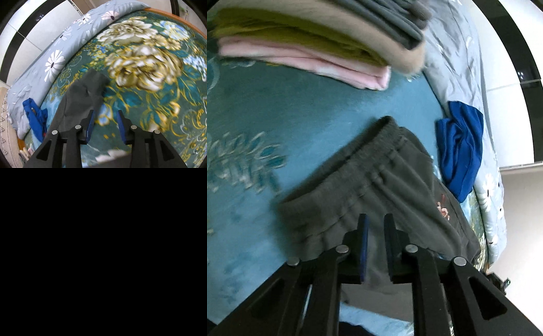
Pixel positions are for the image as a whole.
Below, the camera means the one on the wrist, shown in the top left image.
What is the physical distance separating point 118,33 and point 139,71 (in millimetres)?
236

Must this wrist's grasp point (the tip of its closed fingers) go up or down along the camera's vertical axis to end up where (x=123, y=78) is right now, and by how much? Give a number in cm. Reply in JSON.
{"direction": "up", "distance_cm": 6.8}

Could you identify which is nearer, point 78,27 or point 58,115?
point 58,115

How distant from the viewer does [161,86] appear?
0.512 ft

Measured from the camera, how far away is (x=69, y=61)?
36.8 centimetres

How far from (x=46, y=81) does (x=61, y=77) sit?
10.7cm

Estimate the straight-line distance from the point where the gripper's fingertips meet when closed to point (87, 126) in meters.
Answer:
0.056

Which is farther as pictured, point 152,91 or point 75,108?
point 75,108

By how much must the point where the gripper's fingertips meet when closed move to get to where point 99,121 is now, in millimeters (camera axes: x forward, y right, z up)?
(66, -14, -45)

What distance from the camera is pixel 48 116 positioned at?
310mm

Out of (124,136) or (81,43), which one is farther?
(81,43)

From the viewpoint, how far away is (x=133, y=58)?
21.7 cm

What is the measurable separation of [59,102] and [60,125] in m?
0.110

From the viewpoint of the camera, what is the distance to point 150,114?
14.8 cm

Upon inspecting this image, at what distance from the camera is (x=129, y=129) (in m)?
0.072

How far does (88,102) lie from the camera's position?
201 mm

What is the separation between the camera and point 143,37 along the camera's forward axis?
227mm

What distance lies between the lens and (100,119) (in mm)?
196

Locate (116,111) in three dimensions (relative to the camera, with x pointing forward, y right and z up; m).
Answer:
(0.186, 0.028, -0.051)

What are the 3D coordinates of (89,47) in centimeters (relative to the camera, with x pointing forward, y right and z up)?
(33.7, -7.4, 20.9)

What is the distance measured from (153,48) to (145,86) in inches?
5.69

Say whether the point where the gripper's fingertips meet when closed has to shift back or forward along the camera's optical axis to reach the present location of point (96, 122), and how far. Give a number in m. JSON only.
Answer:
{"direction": "forward", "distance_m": 0.069}

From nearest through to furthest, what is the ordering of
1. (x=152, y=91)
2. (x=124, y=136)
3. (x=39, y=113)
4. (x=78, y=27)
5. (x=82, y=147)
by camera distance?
(x=124, y=136) < (x=152, y=91) < (x=82, y=147) < (x=39, y=113) < (x=78, y=27)

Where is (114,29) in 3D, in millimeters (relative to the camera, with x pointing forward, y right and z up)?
(319, 52, 319)

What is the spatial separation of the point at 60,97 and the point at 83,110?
0.169m

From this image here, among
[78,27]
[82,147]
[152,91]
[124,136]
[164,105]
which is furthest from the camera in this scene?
[78,27]

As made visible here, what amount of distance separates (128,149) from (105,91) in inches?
6.47
